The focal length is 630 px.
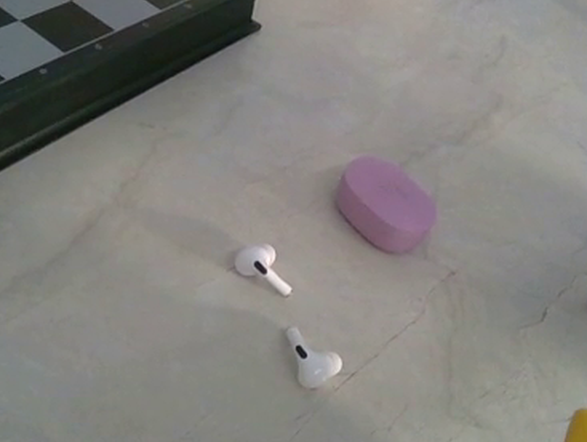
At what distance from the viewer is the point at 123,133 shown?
1.223 feet

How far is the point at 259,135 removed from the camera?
403 millimetres

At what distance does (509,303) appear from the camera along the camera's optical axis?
360 millimetres

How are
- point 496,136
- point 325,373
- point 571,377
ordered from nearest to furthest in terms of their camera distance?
point 325,373, point 571,377, point 496,136

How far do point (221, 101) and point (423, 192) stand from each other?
0.146 metres

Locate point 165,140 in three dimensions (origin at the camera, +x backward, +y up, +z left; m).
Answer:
(-0.378, 0.049, 0.078)

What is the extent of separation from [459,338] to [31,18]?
0.995 ft

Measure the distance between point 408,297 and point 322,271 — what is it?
4.9 cm

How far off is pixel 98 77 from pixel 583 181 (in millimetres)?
335

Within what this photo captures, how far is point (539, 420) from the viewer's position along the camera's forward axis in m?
0.314

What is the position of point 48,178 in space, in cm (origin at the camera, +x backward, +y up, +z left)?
(-33.6, 2.3, 13.5)

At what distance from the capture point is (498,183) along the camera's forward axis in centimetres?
42.9

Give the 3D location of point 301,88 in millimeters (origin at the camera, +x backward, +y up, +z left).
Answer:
(-447, 94, -5)

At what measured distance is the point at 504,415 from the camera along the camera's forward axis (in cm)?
31.1

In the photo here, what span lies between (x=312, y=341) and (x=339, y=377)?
0.070 feet

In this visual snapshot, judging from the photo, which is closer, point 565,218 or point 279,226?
point 279,226

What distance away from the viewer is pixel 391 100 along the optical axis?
0.464 metres

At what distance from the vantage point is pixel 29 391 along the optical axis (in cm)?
25.8

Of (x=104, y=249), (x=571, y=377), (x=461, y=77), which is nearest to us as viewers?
(x=104, y=249)

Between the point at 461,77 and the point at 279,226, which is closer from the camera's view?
the point at 279,226

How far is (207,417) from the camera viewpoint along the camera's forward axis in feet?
0.891

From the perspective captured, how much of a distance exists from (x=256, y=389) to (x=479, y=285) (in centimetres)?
14.9

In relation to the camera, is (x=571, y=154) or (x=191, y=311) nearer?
(x=191, y=311)
